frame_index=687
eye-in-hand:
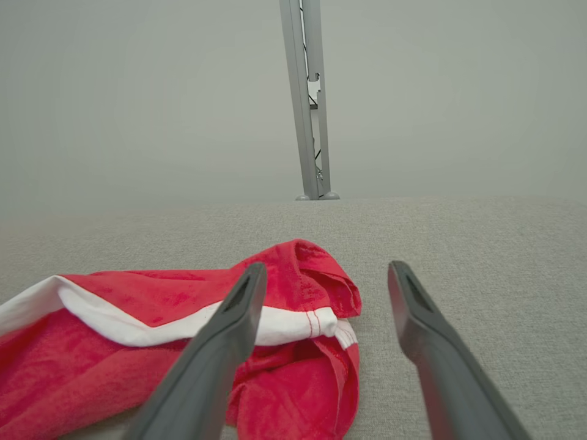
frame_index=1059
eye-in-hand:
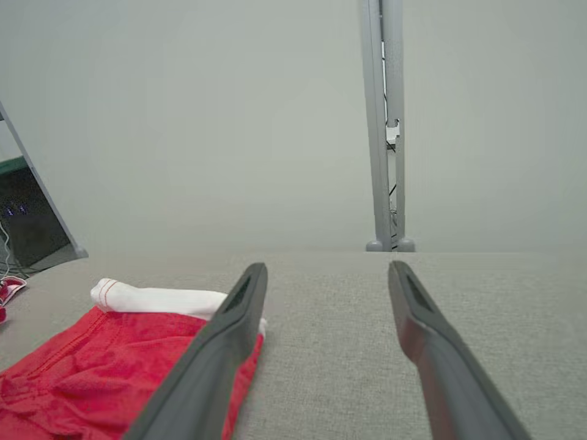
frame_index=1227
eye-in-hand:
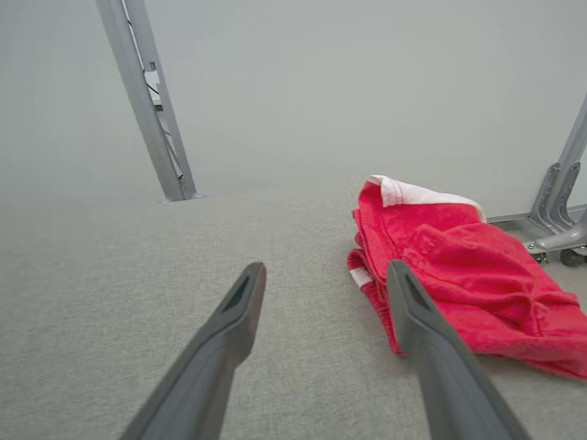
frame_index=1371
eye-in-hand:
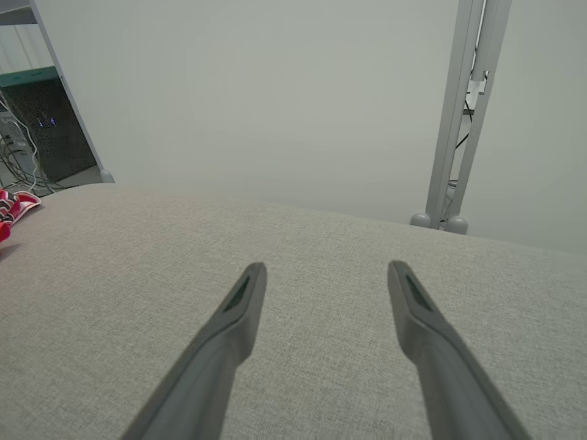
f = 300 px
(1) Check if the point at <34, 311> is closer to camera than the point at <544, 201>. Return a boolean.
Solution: true
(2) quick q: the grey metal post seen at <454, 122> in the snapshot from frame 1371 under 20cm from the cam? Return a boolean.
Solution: false
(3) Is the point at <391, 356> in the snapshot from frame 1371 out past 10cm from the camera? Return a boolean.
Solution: true
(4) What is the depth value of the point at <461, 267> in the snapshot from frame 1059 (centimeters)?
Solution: ~33.1cm
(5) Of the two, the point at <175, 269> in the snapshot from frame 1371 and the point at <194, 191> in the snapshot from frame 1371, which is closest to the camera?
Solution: the point at <175, 269> in the snapshot from frame 1371
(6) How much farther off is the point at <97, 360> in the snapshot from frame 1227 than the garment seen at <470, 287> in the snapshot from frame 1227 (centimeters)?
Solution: ~2.6cm
